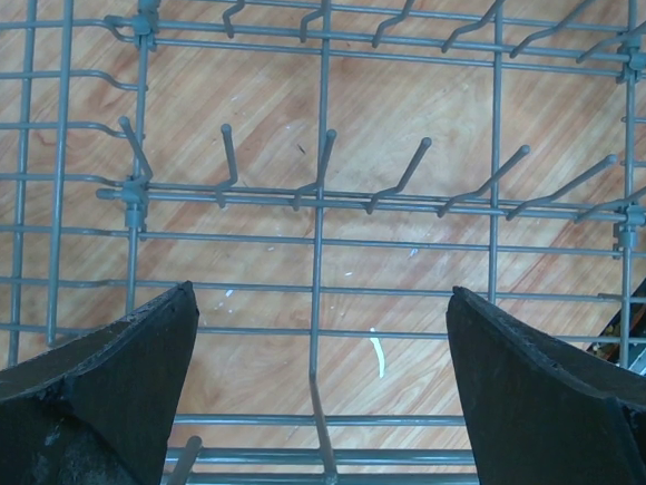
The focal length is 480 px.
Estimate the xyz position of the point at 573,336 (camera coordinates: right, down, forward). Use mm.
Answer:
(174, 65, 333)

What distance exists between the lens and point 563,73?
33.9cm

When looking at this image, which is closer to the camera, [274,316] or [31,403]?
[31,403]

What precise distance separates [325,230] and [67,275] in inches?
6.74

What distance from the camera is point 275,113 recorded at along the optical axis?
1.064 feet

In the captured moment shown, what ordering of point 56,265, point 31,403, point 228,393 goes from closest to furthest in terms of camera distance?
point 31,403 → point 56,265 → point 228,393

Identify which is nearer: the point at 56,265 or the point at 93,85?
the point at 56,265

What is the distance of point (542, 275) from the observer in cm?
33.2

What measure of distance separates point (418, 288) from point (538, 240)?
0.092 m

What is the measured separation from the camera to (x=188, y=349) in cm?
14.2

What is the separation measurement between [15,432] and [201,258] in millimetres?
260

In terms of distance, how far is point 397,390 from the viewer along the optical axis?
1.061 ft

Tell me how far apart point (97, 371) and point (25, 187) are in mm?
280

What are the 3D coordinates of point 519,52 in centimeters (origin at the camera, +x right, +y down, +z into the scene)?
(12.5, -12.1, 30.3)

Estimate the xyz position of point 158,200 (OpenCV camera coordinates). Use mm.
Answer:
(-108, -28, 318)

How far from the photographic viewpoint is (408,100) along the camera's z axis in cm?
33.0

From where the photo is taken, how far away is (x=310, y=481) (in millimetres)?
163

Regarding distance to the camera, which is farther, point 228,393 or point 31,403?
point 228,393

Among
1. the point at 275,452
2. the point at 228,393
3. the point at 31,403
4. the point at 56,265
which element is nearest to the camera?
the point at 31,403

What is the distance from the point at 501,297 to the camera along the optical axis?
12.86 inches

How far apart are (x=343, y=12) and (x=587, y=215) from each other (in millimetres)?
211

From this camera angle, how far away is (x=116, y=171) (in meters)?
0.317

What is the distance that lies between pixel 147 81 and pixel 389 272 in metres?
0.206
